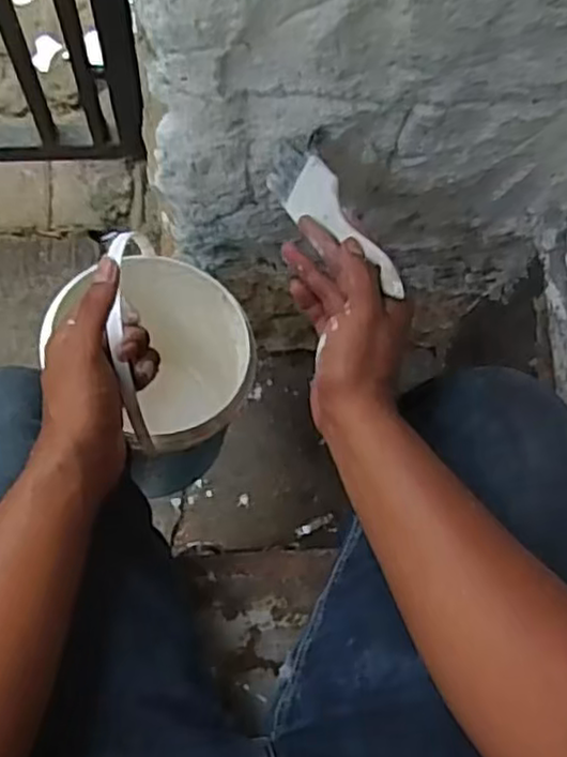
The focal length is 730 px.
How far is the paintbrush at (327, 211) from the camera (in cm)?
56.0
